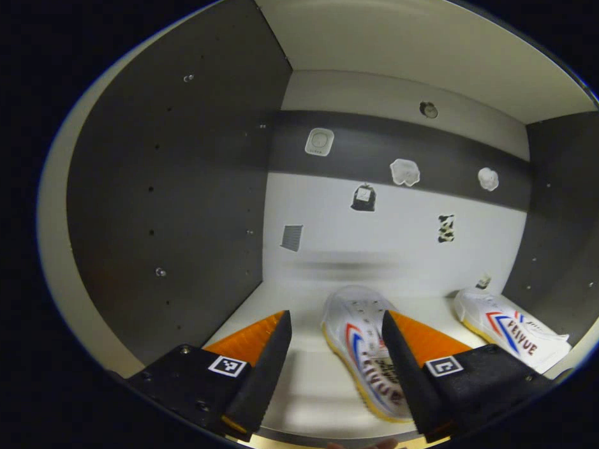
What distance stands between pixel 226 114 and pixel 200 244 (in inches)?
5.56

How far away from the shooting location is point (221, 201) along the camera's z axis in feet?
0.645

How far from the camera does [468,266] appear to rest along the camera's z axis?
25.5 centimetres

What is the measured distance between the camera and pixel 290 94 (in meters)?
0.254

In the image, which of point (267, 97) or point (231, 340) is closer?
point (231, 340)

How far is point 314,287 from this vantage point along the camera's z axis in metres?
0.311

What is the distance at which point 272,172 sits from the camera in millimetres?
284

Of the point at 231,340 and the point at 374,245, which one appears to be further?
the point at 374,245

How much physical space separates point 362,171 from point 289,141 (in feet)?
0.375

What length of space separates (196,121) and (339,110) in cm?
20.4

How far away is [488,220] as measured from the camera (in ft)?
0.754

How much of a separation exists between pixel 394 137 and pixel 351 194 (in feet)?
0.377

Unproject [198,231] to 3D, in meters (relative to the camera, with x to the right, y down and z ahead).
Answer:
(-0.092, 0.007, 0.169)

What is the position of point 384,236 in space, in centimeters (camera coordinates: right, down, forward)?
(12.1, 2.0, 27.3)

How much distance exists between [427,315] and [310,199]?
0.268 metres

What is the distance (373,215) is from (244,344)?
0.241 metres

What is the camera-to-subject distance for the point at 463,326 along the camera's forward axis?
0.186 metres

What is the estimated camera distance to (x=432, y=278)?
271 millimetres

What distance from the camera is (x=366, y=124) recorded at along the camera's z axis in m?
0.243

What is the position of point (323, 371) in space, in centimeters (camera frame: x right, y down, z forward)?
(1.4, 16.1, 14.7)
